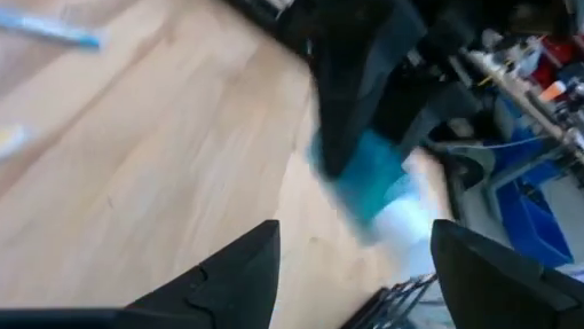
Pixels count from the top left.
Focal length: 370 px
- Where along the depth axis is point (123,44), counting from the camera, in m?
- 0.394 m
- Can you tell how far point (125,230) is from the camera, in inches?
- 11.2 in
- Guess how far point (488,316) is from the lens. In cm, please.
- 7.3 cm
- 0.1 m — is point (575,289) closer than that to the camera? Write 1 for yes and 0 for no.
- 1
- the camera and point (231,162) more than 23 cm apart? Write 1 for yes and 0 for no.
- 1
